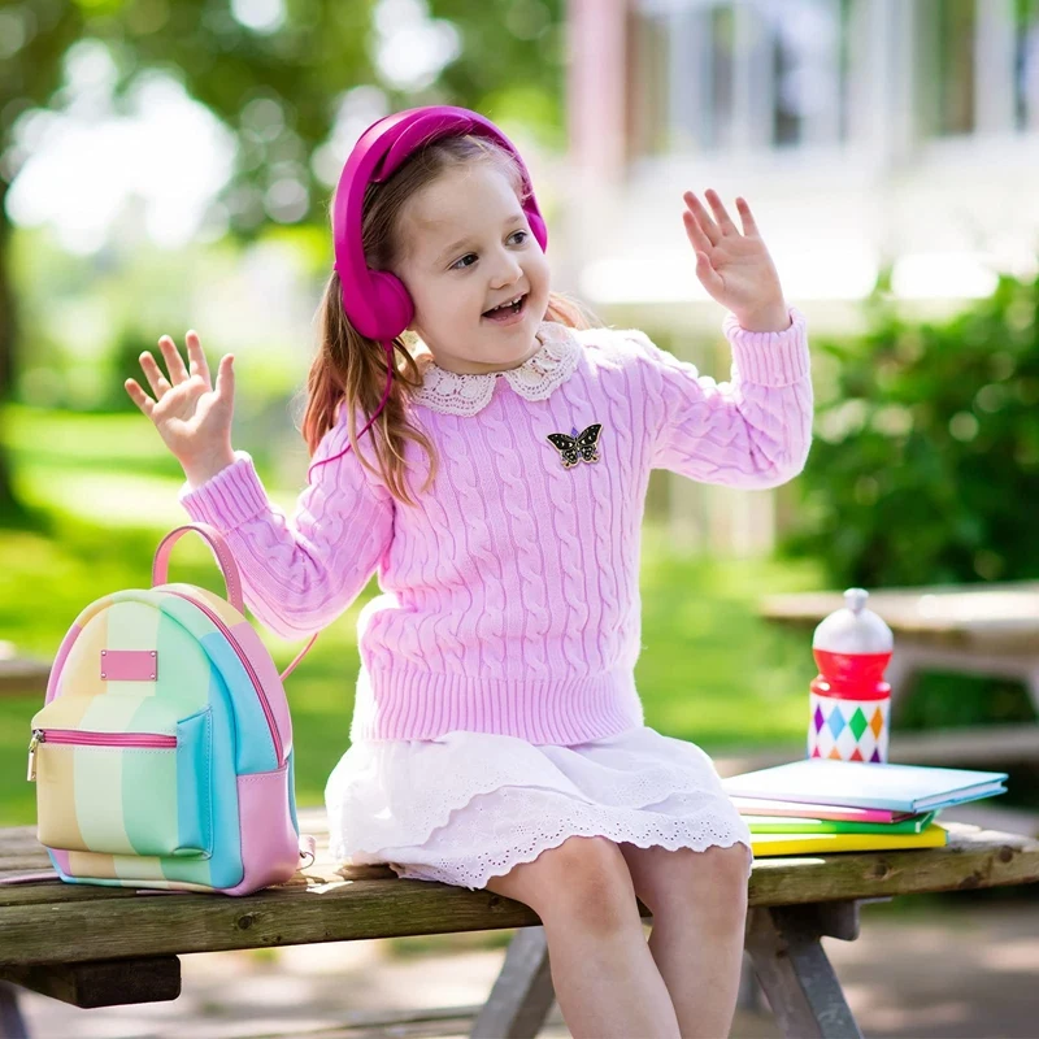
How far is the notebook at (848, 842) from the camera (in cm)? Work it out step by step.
Edges: (751, 847), (947, 836)
Real size ≈ 31.5 cm
Apparent size = sqrt((947 - 751)^2 + (847 - 836)^2) = 196 px
Focal length ≈ 3280 px
Depth = focal length * real size / apparent size = 3280 * 31.5 / 196 = 527.1 cm
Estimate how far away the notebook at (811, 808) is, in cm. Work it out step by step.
Edges: (735, 804), (907, 819)
Real size ≈ 28.2 cm
Apparent size = sqrt((907 - 735)^2 + (819 - 804)^2) = 173 px
Depth = focal length * real size / apparent size = 3280 * 28.2 / 173 = 534.7 cm
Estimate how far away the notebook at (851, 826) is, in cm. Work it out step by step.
Edges: (749, 829), (932, 823)
Real size ≈ 29.6 cm
Apparent size = sqrt((932 - 749)^2 + (829 - 823)^2) = 183 px
Depth = focal length * real size / apparent size = 3280 * 29.6 / 183 = 530.5 cm
